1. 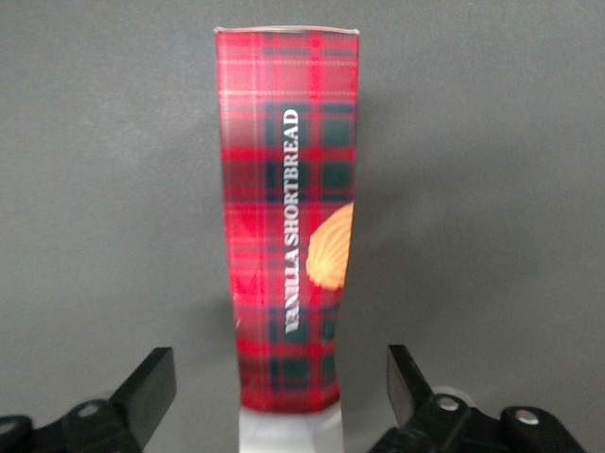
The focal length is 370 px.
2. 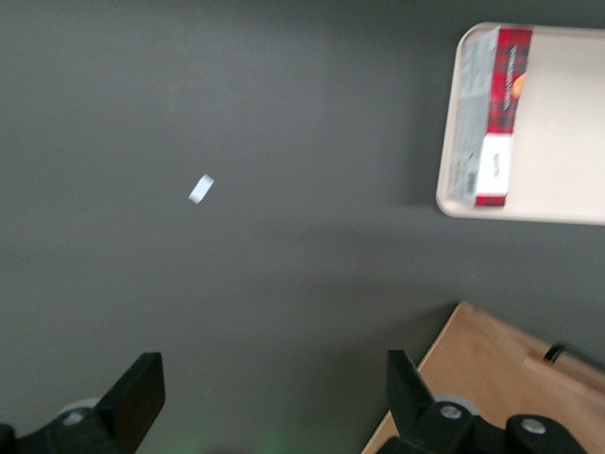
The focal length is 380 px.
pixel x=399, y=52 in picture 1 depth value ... 19.7 centimeters
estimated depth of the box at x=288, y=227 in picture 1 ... 11.4 centimeters
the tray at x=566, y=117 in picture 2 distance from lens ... 55.9 centimeters
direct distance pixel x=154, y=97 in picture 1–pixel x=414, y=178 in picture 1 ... 15.1 centimeters
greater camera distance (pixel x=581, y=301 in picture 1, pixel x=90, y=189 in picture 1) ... Pixel x=581, y=301 in picture 1
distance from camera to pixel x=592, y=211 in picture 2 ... 59.1 centimeters
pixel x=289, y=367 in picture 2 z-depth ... 65.4 centimeters
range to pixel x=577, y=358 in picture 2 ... 51.0 centimeters
